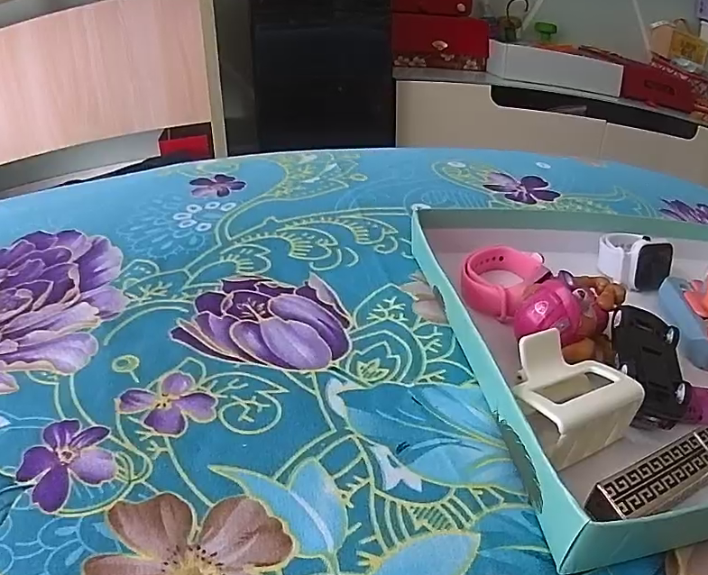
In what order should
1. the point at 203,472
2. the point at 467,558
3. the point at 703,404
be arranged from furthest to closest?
the point at 703,404, the point at 203,472, the point at 467,558

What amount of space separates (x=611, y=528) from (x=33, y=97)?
1.58 metres

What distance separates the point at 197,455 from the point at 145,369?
66 mm

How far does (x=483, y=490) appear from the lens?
0.20 meters

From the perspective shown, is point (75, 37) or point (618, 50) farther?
point (618, 50)

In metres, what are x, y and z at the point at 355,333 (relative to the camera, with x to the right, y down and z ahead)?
(0.001, 0.023, 0.282)

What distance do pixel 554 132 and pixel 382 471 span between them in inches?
59.57

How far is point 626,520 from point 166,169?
1.475 ft

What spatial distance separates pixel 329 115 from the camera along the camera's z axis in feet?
4.41

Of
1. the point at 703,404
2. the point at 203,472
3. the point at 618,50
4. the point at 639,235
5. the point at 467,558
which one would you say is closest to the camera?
the point at 467,558

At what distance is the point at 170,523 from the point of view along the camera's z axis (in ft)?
0.57

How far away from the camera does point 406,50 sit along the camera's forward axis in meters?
1.49

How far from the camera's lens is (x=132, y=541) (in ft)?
0.55

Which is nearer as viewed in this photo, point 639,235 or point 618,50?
point 639,235

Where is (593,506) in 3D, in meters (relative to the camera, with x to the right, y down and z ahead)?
(0.092, 0.075, 0.182)

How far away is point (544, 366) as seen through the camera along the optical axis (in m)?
0.23

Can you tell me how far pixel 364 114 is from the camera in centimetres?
135.8

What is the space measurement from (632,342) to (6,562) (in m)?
0.28

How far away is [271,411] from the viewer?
228 millimetres

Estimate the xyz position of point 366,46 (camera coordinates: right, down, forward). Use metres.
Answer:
(0.047, -0.595, 1.266)

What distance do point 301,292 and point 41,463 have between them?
17.0 cm

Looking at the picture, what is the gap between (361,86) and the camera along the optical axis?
131.8cm

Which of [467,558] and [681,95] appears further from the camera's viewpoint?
[681,95]
